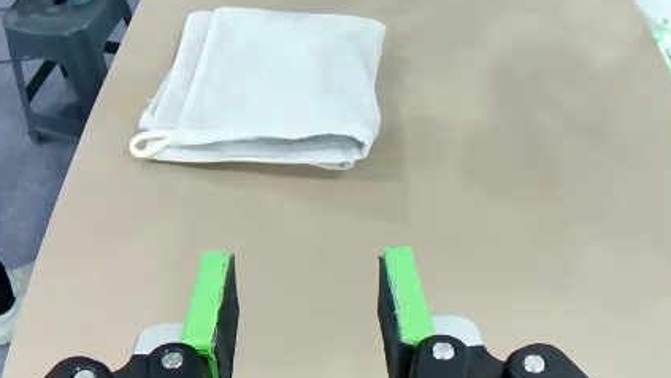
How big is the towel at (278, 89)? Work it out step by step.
Actual size ≈ 19.4 cm
Edge pixels: (163, 82), (375, 96)
Size in pixels = sqrt((375 - 163)^2 + (96 - 82)^2) = 212 px
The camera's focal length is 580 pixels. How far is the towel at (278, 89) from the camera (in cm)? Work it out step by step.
Distance from the camera = focal length * actual size / size in pixels = 580 * 19.4 / 212 = 53.1 cm
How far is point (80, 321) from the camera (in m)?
0.370
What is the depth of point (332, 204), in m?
0.442
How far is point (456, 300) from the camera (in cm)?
39.1
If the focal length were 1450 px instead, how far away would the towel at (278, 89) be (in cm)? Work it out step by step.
Distance from the camera = focal length * actual size / size in pixels = 1450 * 19.4 / 212 = 132.7 cm
